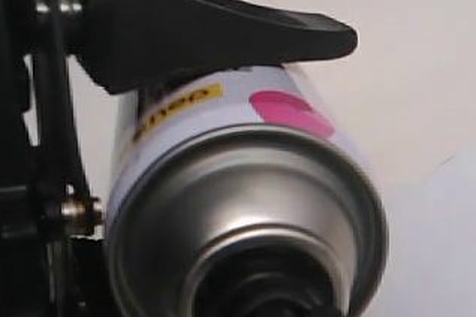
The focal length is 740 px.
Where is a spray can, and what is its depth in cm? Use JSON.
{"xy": [234, 169], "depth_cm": 14.0}
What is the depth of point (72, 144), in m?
0.168
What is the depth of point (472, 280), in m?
0.272
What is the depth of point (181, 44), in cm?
16.6
